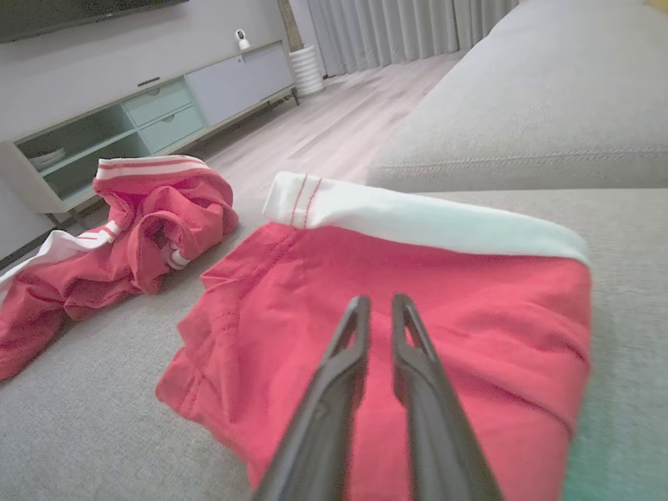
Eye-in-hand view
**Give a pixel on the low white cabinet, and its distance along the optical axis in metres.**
x=140, y=126, 2.06 m

